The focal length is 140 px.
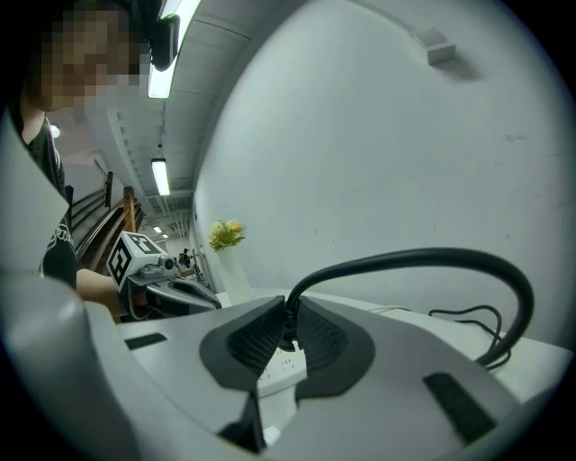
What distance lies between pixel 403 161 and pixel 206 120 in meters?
2.262

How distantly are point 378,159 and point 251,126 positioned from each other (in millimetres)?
695

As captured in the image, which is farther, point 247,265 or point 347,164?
point 247,265

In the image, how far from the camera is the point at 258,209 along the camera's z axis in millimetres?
703

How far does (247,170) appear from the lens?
0.727m

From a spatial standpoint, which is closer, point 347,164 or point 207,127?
point 347,164

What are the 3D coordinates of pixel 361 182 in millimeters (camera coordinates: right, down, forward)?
(189, -124, 320)

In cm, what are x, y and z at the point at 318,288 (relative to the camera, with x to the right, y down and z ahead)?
(11.0, 22.1, 48.0)

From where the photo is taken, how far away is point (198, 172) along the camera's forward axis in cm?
206.4

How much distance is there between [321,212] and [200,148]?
245.7 cm

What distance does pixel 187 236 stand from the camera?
4.093 meters

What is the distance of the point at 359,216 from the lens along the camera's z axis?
1.113 feet

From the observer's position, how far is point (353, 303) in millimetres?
338

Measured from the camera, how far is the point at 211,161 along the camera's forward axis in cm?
130.4

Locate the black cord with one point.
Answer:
(407,260)

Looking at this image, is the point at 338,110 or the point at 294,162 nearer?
the point at 338,110

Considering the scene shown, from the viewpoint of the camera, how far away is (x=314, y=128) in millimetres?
381

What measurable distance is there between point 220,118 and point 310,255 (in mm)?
1464
